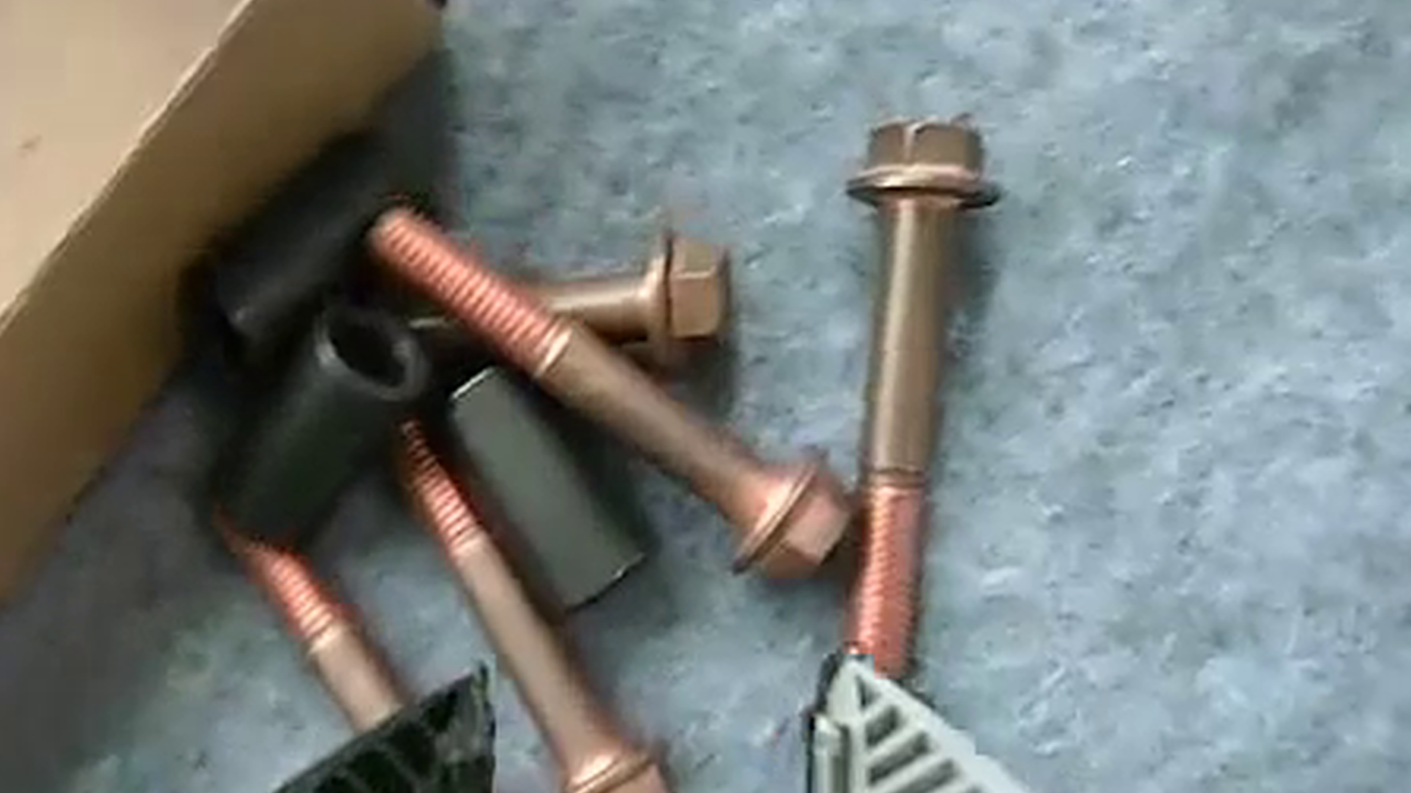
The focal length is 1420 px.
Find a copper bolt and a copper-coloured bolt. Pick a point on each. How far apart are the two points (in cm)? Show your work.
Copper bolt: at (926, 169), depth ≈ 18.6 cm
Copper-coloured bolt: at (793, 510), depth ≈ 18.7 cm
Gap in the image plane ≈ 4.8 cm
Depth gap = 18.7 - 18.6 = 0.1 cm
Total distance = sqrt(gap in the image plane^2 + depth gap^2) = sqrt(4.8^2 + 0.1^2) = 4.8 cm
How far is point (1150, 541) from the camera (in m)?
0.192
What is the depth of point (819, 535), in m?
0.188
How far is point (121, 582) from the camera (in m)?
0.220
